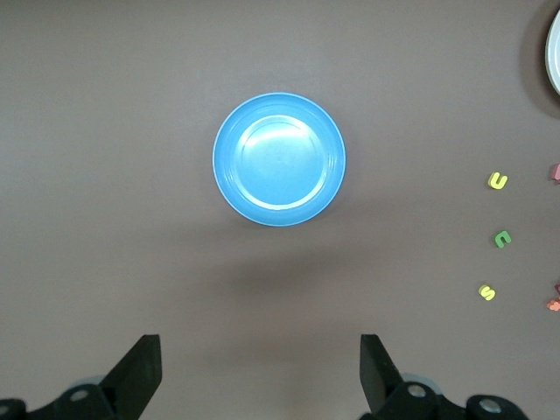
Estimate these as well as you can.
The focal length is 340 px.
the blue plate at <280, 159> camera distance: 52.1 centimeters.
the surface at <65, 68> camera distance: 49.4 centimeters.
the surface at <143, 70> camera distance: 49.7 centimeters.
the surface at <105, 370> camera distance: 58.4 centimeters.
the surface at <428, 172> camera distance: 53.7 centimeters.
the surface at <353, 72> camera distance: 50.6 centimeters.
